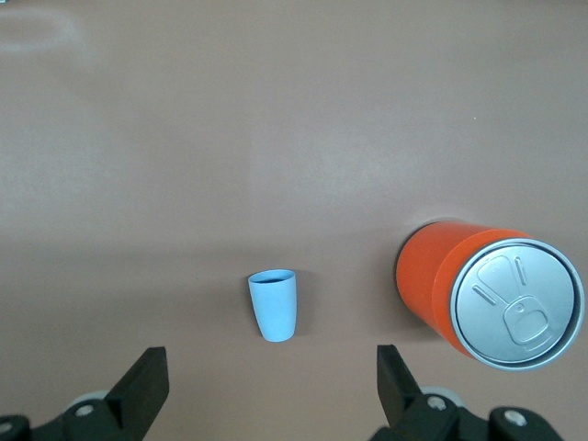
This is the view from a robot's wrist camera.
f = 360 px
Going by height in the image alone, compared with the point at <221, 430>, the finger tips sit higher.
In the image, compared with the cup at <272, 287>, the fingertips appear lower.
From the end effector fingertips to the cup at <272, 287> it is 40.9 centimeters.
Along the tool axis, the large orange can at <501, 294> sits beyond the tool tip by 25.8 centimeters.
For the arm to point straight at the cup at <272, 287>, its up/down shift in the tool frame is 9.1 centimeters down.
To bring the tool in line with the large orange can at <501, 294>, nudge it right.
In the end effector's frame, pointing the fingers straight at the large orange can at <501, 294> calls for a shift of 26.2 centimeters right and 5.9 centimeters down.
